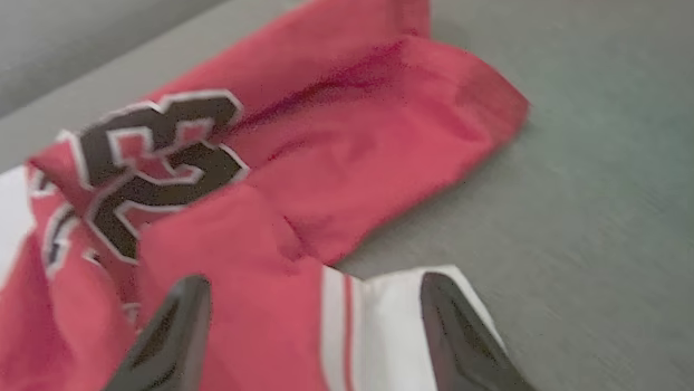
The spot at pixel (441, 123) further away than the spot at pixel (114, 73)? True or false?
Answer:
false
How distant is the spot at pixel (503, 221) from the spot at pixel (601, 131), in centimetres?
Answer:
9.5
Measure how far the spot at pixel (568, 162) and the spot at pixel (196, 184) are from each other. (Unit: centimetres)
Answer:
19.5
Quick one: depth of the spot at pixel (601, 131), in centimetres?
Answer:
31.8
